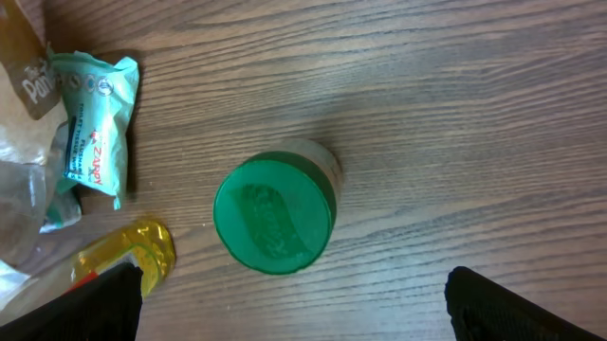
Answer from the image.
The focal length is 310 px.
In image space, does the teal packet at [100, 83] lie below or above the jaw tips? above
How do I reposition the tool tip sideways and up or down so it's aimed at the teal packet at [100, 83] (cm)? left 15 cm / up 3 cm
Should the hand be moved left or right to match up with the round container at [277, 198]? left
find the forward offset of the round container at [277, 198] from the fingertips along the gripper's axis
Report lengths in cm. 7 cm
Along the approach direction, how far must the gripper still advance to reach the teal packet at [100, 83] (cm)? 16 cm
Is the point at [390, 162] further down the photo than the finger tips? no
